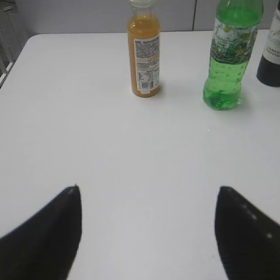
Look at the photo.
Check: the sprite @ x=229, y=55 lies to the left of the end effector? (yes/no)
no

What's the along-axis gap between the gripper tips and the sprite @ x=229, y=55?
32.1 centimeters

